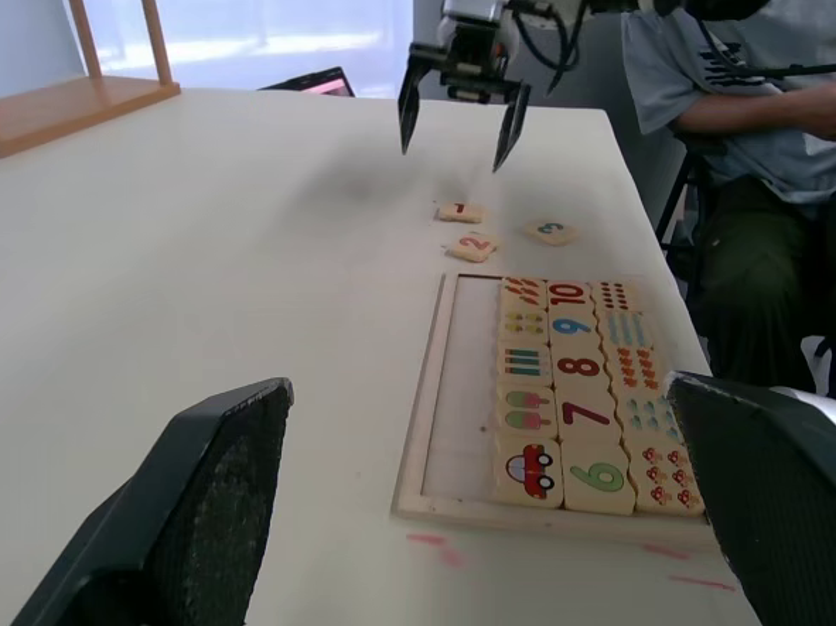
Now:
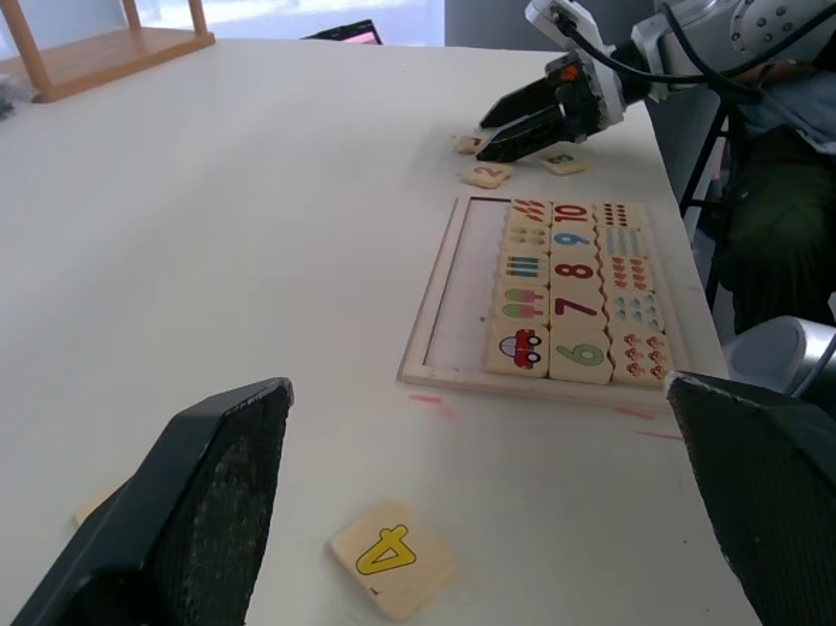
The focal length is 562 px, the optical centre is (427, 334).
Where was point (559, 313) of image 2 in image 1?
[568, 421]
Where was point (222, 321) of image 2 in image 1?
hidden
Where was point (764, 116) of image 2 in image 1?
[729, 166]
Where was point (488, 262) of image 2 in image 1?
[483, 355]
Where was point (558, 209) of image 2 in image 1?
[552, 289]
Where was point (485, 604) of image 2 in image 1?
out of view
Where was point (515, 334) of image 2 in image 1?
[523, 451]
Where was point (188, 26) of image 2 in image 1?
[152, 75]
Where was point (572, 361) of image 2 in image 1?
[589, 485]
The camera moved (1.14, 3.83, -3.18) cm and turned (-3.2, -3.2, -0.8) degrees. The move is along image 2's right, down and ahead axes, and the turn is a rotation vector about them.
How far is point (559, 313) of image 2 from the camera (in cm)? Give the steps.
Same point in image 1: (568, 421)
Lens distortion: small
Without the rotation = (568, 421) rotated by (3.2, 3.2, 0.8) degrees = (600, 392)
Shift in y = 392 - 313 = 79 px
Pixels from centre = 392 - 334 = 58 px
Depth = (focal length * move down - pixels from centre * move ahead) / shift = (562 * 3.83 - 58 * (-3.18)) / 79 = (2152.46 - (-184.44)) / 79 = 2336.9 / 79 = 29.6 cm
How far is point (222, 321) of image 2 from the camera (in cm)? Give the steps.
Same point in image 1: hidden, so can't triangulate
Depth by eye ≈ 29.7 cm
